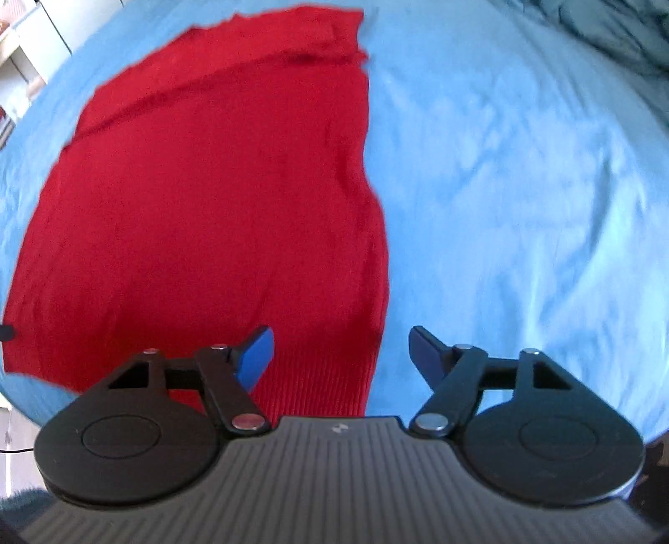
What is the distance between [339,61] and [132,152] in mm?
218

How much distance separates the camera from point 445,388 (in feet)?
0.229

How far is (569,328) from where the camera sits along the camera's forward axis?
0.152 m

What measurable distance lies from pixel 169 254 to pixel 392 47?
290 millimetres

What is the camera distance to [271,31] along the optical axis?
0.304 meters

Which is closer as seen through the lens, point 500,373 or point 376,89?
point 500,373

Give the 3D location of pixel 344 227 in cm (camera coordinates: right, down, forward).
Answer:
(0.2, -2.2, 18.6)

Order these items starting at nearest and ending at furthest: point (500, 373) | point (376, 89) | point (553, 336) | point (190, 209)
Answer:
point (500, 373) → point (553, 336) → point (190, 209) → point (376, 89)

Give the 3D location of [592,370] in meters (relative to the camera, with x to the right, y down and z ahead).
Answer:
(0.160, 0.068, 0.140)

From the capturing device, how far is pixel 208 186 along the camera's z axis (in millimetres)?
203

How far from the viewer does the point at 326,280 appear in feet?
0.569

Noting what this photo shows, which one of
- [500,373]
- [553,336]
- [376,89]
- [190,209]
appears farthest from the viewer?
[376,89]

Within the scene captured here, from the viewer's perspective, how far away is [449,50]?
26.1cm

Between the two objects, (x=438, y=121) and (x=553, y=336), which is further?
(x=438, y=121)

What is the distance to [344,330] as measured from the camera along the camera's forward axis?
6.44 inches

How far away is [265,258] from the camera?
0.179 metres

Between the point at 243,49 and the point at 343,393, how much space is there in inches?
14.43

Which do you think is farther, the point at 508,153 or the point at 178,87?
the point at 178,87

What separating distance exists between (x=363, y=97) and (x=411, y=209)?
0.383 feet

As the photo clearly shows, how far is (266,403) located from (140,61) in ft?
1.712

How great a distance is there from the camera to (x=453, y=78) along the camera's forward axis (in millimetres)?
240

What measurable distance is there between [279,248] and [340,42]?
0.822 feet

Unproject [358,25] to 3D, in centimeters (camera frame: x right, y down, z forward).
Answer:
(2.1, -28.9, 29.5)
